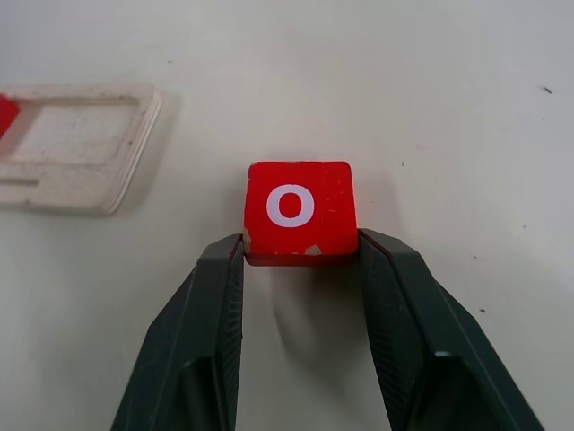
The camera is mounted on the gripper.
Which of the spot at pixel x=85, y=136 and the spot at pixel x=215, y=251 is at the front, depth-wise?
the spot at pixel x=215, y=251
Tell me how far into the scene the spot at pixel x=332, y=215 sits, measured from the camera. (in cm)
9.9 centimeters
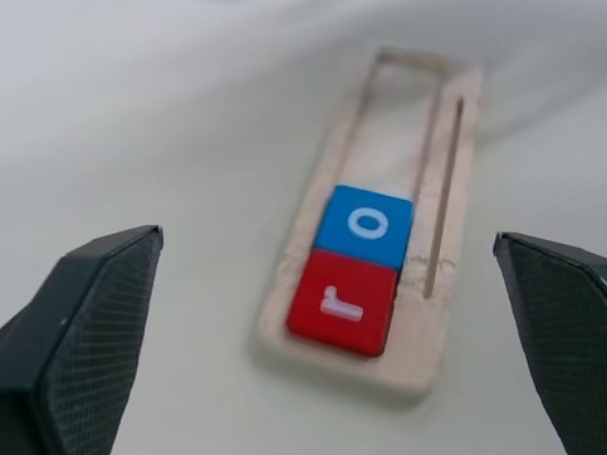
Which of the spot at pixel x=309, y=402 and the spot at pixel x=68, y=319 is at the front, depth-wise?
the spot at pixel x=68, y=319
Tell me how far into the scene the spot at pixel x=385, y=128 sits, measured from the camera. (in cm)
23.3 centimeters
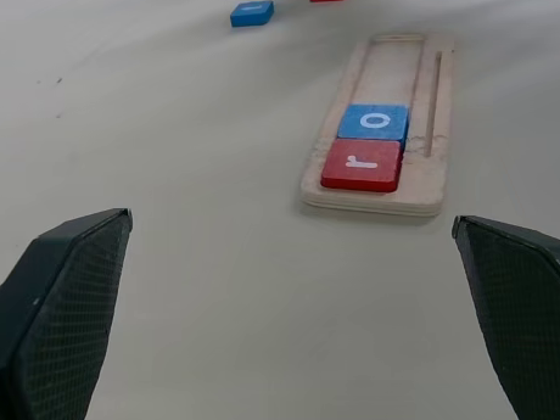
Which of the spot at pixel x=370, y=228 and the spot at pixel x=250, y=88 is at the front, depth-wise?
the spot at pixel x=370, y=228
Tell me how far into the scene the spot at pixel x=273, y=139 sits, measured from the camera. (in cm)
27.4 centimeters
